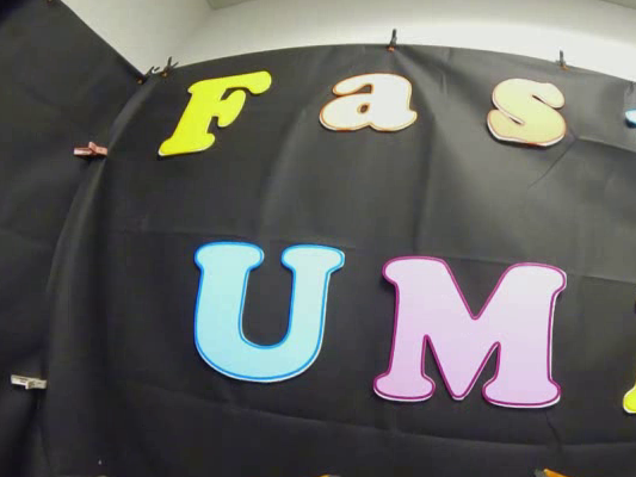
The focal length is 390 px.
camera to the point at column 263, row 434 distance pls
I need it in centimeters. 68.8 cm
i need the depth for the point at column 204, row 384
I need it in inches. 29.9 in
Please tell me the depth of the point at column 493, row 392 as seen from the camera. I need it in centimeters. 60.2 cm
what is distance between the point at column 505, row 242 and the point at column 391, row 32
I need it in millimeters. 865 mm
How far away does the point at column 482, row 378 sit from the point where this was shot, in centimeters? 62.3 cm
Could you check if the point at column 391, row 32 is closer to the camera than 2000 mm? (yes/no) yes
